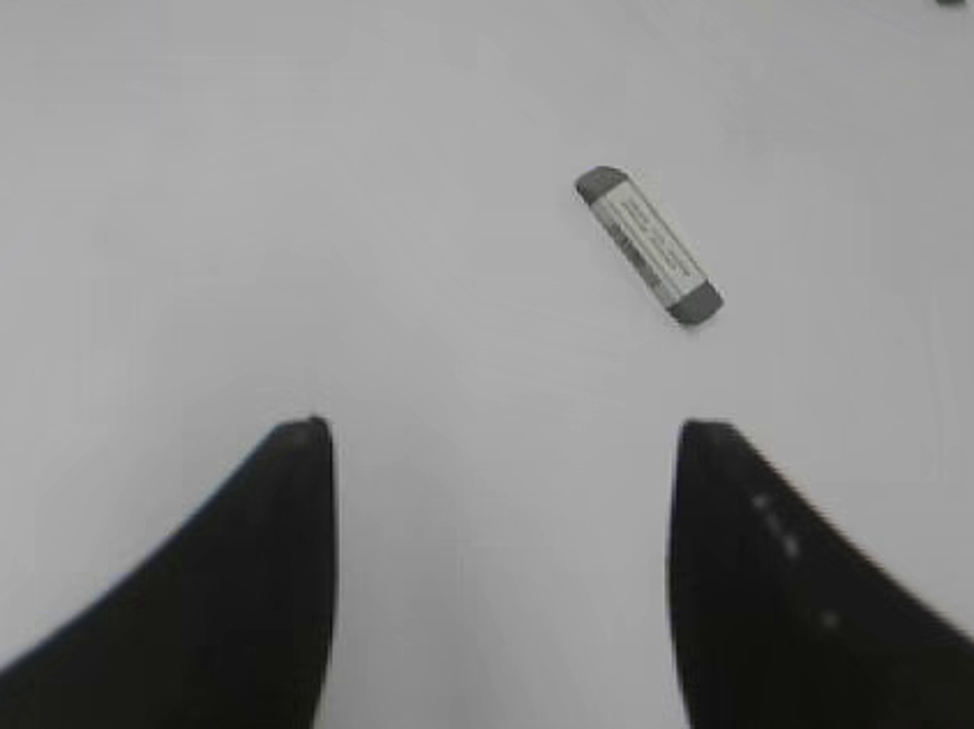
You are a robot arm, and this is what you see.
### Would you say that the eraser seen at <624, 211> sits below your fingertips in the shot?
no

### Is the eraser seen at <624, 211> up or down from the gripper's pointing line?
down

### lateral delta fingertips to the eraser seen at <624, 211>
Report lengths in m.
0.047 m right

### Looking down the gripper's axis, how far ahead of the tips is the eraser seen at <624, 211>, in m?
0.264 m

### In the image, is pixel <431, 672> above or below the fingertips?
below

